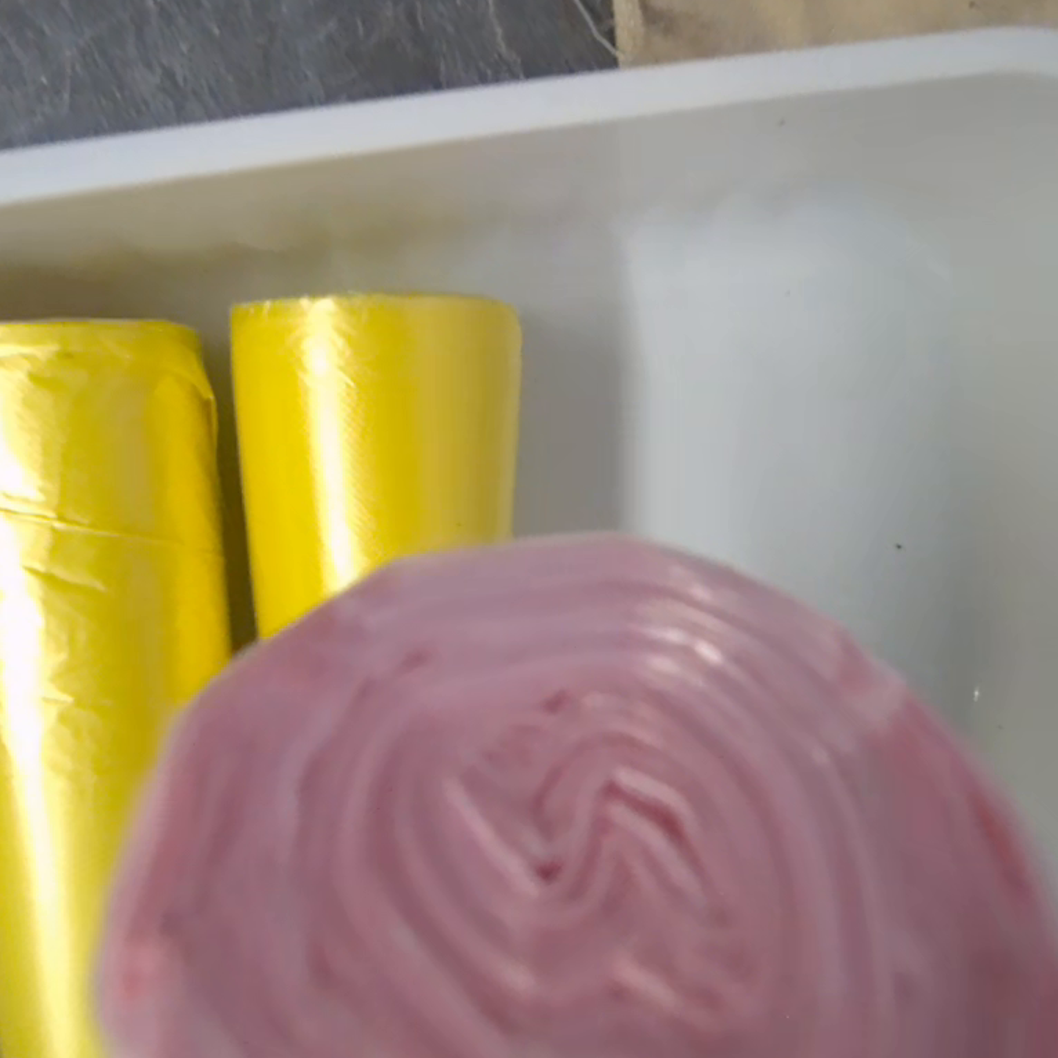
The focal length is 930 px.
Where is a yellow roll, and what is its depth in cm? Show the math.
Location: (374, 381)
Edge pixels: (242, 469), (515, 449)
Size in the image = √((515 - 242)² + (469 - 449)²) = 274 px
Real size ≈ 4.5 cm
Distance = focal length · real size / size in the image = 930 · 4.5 / 274 = 15.3 cm
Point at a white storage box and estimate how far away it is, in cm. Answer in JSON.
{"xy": [899, 289], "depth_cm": 19.0}
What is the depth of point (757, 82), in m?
0.128
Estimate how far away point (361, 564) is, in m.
0.148
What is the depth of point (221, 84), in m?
0.174
